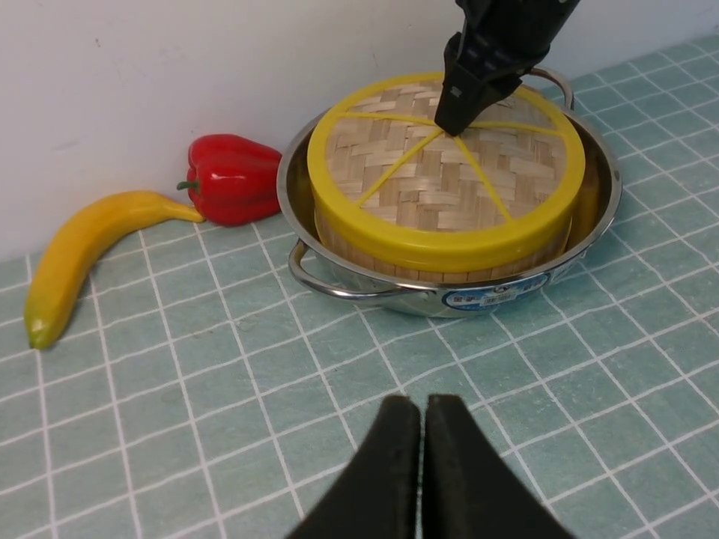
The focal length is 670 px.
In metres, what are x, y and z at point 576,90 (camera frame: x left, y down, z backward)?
(-0.246, -0.203, -0.757)

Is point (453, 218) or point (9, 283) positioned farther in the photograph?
point (9, 283)

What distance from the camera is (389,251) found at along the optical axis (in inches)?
18.76

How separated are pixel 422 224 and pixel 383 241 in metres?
0.030

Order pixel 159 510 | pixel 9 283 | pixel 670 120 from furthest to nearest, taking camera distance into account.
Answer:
pixel 670 120
pixel 9 283
pixel 159 510

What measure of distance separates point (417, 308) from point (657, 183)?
302 mm

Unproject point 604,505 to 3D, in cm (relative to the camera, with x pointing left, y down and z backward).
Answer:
(-15.2, 14.7, -41.2)

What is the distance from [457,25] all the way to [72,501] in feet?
1.682

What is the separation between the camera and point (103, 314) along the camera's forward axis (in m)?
0.553

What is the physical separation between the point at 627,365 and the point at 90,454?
0.380 m

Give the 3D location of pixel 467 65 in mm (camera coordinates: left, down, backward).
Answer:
(-70, -132, -434)

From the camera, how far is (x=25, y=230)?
1.977 ft

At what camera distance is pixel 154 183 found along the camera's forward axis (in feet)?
2.048

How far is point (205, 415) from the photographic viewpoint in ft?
1.575

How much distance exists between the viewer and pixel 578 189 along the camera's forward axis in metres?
0.495

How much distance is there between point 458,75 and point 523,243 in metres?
0.123

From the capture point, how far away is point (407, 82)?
57.4cm

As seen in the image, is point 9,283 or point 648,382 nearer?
point 648,382

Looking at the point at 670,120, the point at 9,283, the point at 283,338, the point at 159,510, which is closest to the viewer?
the point at 159,510

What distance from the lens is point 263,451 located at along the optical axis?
0.455 m

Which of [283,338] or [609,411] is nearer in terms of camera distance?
[609,411]

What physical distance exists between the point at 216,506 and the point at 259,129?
0.343 metres

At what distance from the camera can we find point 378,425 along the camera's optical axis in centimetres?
10.2
